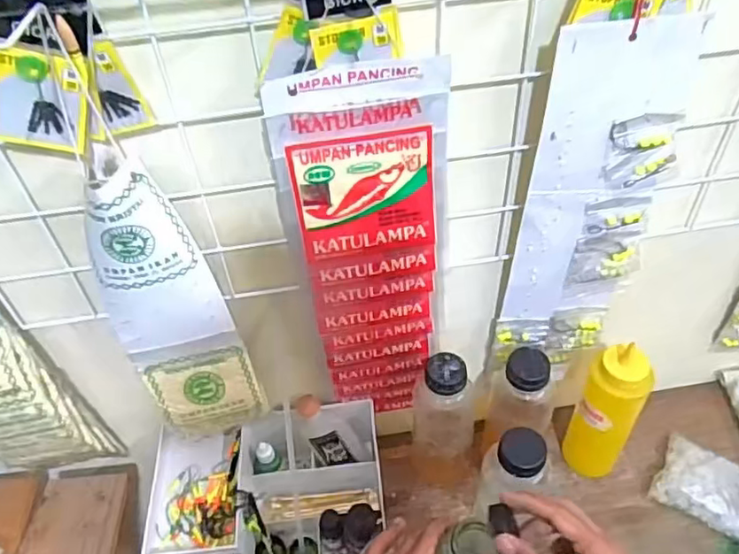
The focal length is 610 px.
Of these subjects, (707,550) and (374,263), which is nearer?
(374,263)

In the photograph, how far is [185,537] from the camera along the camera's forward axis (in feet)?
1.921

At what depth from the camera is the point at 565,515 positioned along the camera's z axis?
44.6cm

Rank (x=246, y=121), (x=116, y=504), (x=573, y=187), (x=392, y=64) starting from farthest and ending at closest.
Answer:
(x=116, y=504) → (x=573, y=187) → (x=246, y=121) → (x=392, y=64)

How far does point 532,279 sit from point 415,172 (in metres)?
0.176

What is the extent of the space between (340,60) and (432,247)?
167 millimetres

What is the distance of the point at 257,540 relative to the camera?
2.078 ft

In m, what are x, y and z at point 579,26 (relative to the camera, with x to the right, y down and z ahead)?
(0.128, -0.153, 0.375)

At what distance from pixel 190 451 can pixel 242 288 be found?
0.225 m

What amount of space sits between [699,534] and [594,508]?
105 millimetres

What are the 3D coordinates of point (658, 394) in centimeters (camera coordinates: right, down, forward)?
(37.6, 15.3, 79.7)

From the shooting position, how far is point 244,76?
39.3 centimetres

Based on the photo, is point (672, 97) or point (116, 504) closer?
point (672, 97)

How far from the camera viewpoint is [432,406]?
610 millimetres

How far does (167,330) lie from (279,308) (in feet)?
0.332

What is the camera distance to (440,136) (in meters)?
0.416

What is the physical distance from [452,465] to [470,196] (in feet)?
1.043

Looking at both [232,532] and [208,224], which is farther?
[232,532]

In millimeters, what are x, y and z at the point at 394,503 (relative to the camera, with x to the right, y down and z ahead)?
(27, 244, 658)

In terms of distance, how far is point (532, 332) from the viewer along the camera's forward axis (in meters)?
0.598

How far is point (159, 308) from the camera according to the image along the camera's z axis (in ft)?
1.598

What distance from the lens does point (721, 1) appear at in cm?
39.8

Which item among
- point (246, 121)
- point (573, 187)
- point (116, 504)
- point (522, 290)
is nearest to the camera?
point (246, 121)
